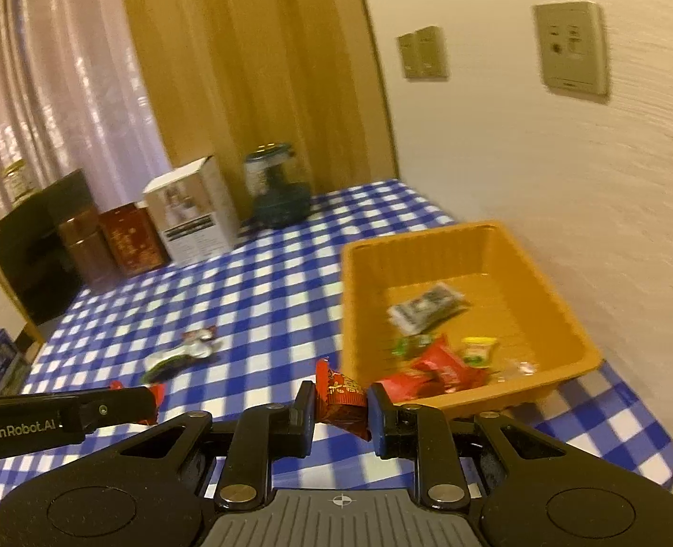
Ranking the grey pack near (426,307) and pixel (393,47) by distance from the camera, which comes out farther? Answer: pixel (393,47)
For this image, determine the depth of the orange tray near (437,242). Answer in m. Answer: 0.447 m
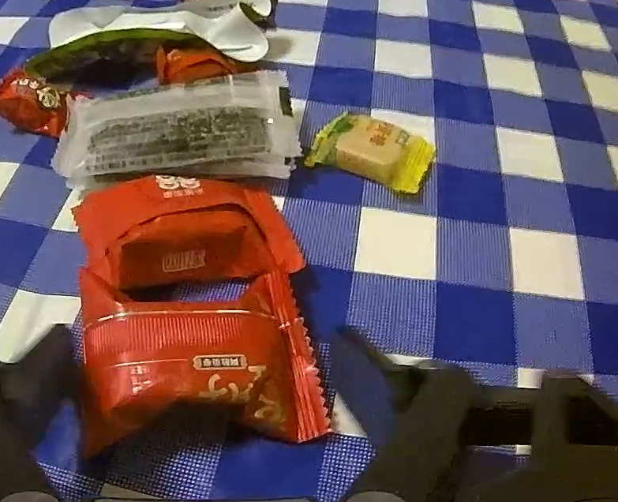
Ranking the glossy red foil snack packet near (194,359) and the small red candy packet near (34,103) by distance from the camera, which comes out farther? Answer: the small red candy packet
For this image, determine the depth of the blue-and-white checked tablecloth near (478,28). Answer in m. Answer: 0.293 m
